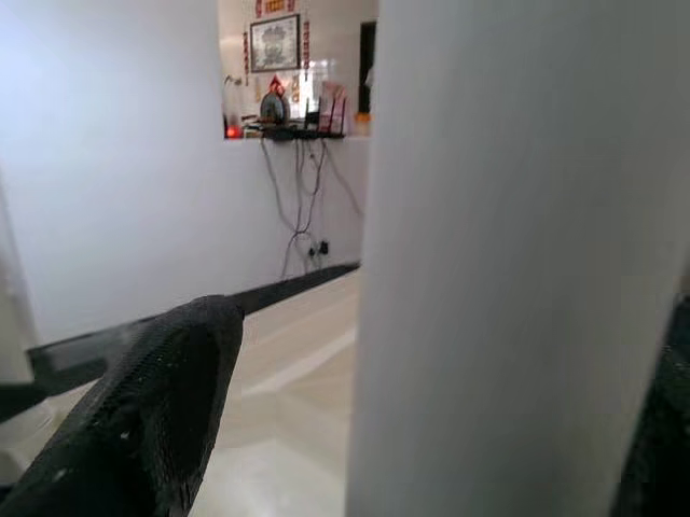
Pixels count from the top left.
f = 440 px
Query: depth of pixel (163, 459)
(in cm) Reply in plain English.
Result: From the viewpoint of this photo, pixel (163, 459) is 6.7 cm away.
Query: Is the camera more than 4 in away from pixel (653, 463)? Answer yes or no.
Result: No
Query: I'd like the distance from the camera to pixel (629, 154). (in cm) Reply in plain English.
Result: The distance between the lens and pixel (629, 154) is 4.1 cm.
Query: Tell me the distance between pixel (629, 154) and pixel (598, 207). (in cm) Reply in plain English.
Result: A straight line from pixel (629, 154) to pixel (598, 207) would be 0.5 cm long.
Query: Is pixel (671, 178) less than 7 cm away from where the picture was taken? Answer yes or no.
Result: Yes
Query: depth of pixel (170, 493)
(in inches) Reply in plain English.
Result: From where the picture was taken, pixel (170, 493) is about 2.7 in away.
